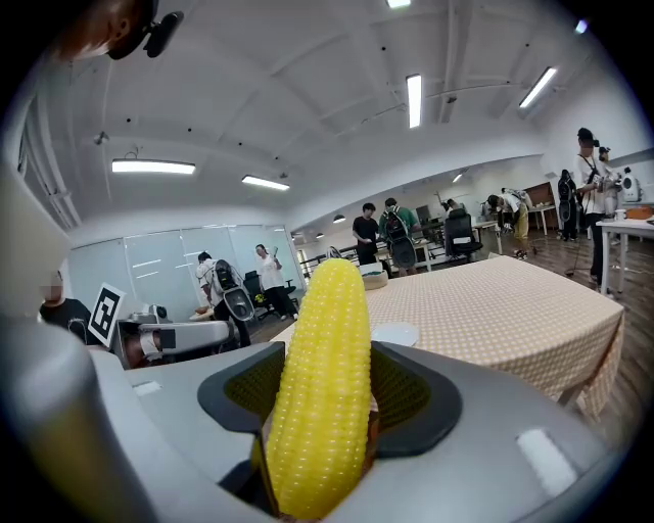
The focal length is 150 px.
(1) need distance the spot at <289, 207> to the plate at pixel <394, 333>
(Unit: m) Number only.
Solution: 5.27
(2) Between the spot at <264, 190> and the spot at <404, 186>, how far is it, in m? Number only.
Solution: 4.00
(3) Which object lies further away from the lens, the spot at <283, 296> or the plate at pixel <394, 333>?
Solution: spot at <283, 296>
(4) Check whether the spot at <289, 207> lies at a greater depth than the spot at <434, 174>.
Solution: yes
